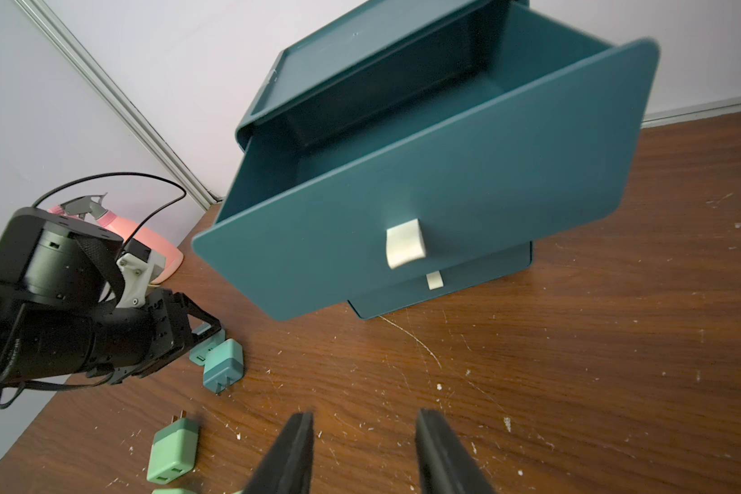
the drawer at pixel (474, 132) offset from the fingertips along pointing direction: 6 centimeters
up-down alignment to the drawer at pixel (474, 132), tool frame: Up 8 centimeters
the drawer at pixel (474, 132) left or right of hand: Right
